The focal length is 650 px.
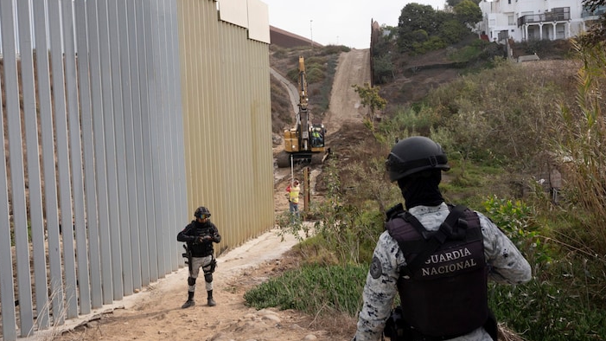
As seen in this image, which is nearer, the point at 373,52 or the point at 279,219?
the point at 279,219

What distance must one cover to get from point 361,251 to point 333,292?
10.6ft

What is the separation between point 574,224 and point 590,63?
1844 mm

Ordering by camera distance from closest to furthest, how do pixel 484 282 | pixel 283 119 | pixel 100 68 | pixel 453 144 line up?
pixel 484 282
pixel 100 68
pixel 453 144
pixel 283 119

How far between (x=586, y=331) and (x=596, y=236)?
4.78 feet

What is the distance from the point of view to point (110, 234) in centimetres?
878

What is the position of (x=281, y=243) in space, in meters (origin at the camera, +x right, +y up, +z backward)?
(-0.46, -1.55, -13.82)

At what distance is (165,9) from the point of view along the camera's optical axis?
10712 mm

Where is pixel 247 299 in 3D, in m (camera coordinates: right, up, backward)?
(-0.68, -1.57, -7.96)

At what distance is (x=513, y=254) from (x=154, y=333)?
5.08 meters

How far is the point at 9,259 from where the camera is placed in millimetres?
6754

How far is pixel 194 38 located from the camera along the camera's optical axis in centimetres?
1198

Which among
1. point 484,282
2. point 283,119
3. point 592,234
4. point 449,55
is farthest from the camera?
point 449,55

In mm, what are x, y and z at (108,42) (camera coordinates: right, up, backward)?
(-2625, 1722, -8855)

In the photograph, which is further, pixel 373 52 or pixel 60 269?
pixel 373 52

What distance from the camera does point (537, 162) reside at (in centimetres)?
1541

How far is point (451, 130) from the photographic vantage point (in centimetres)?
2452

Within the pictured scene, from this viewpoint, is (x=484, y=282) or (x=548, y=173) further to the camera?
(x=548, y=173)

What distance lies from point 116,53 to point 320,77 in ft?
148

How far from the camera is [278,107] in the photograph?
43.0 m

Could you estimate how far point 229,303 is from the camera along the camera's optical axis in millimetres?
8416

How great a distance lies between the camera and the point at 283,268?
10.8m

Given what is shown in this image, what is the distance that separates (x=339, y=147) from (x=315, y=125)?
3.88m
